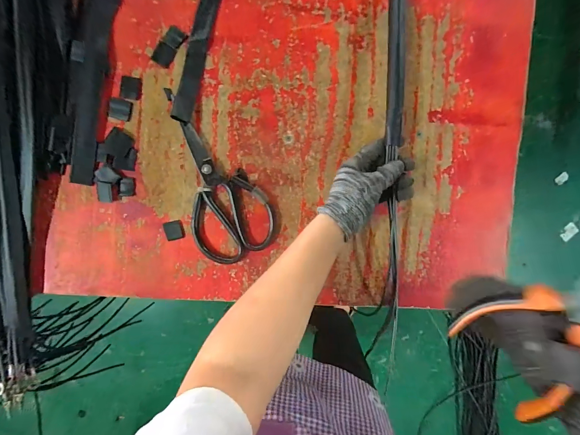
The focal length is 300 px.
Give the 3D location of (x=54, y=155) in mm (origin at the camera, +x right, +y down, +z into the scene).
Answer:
(-311, -82, 400)

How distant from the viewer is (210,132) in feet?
1.349

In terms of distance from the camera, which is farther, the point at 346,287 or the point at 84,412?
the point at 84,412

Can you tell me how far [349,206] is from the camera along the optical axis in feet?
1.112

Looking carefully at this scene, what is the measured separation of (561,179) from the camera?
1153 millimetres

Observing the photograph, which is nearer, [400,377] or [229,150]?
[229,150]

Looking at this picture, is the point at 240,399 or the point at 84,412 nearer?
the point at 240,399

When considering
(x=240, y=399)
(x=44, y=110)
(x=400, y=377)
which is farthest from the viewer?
(x=400, y=377)

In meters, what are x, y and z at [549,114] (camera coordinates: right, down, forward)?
(1.045, -0.414, 1.219)

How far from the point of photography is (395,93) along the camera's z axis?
0.368 meters

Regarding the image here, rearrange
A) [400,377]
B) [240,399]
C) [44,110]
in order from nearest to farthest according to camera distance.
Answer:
1. [240,399]
2. [44,110]
3. [400,377]

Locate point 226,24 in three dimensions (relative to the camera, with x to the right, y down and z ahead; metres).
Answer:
(-0.084, -0.257, 0.404)

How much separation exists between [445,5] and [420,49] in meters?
0.065

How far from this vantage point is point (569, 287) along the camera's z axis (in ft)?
4.065

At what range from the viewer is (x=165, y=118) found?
16.32 inches

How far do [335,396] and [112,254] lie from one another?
501mm

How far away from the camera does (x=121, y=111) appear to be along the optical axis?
1.335 ft

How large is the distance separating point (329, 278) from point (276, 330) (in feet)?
0.498

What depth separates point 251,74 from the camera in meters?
0.408

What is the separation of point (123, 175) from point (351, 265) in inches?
13.33

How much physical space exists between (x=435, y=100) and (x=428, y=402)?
1269 millimetres

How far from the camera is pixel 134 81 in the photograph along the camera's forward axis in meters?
0.409

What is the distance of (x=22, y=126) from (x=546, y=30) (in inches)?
65.35
